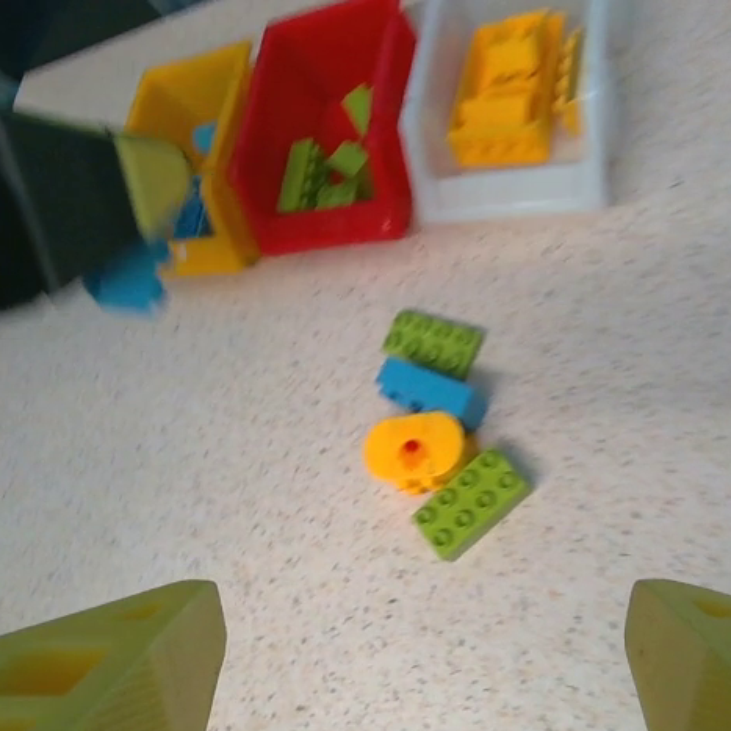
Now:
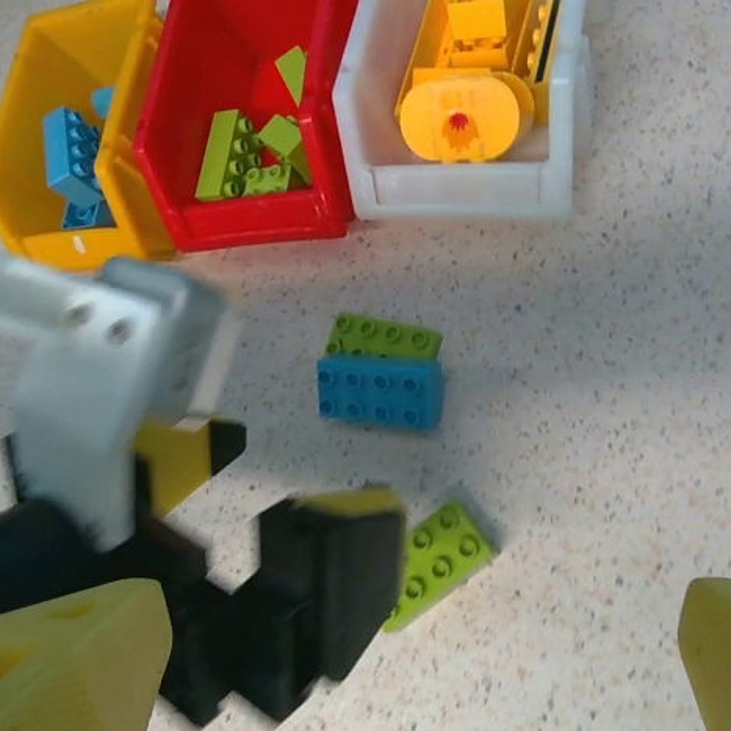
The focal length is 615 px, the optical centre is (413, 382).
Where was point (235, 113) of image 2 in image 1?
[310, 141]
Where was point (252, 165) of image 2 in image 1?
[324, 183]
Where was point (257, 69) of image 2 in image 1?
[327, 106]
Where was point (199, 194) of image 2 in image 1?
[279, 209]
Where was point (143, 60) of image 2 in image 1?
[238, 101]
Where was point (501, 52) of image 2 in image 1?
[535, 80]
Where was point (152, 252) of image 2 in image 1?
[243, 258]
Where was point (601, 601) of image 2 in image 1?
[621, 532]
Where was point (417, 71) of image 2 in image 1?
[463, 102]
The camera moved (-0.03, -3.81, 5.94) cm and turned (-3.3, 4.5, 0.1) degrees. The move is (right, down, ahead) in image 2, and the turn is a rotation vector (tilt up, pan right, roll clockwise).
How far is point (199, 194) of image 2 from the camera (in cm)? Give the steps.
Same point in image 1: (279, 209)
Lens distortion: small
Without the rotation = (279, 209) rotated by (3.3, -4.5, -0.1) degrees = (224, 166)
Disparity in y = 166 - 194 = -28 px
Pixels from centre = 166 - 382 = -216 px
Depth = (focal length * move down - pixels from centre * move ahead) / disparity = (615 * (-3.81) - (-216) * 5.94) / (-28) = (-2343.15 - (-1283.04)) / (-28) = -1060.11 / (-28) = 37.9 cm
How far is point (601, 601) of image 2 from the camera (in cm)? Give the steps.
Same point in image 1: (621, 532)
Lens distortion: small
Without the rotation = (621, 532) rotated by (3.3, -4.5, -0.1) degrees = (567, 492)
Disparity in y = 492 - 601 = -109 px
Pixels from centre = 492 - 382 = 110 px
Depth = (focal length * move down - pixels from centre * move ahead) / disparity = (615 * (-3.81) - 110 * 5.94) / (-109) = (-2343.15 - 653.4) / (-109) = -2996.55 / (-109) = 27.5 cm
